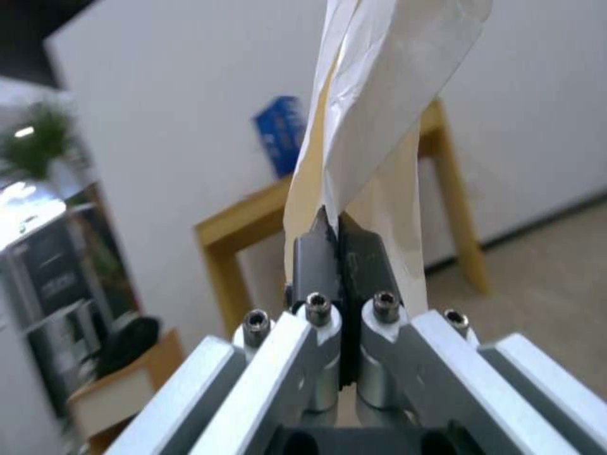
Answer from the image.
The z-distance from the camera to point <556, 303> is 4.4 ft.
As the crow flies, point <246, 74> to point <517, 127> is 5.6 ft.
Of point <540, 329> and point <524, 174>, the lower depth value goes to point <540, 329>.
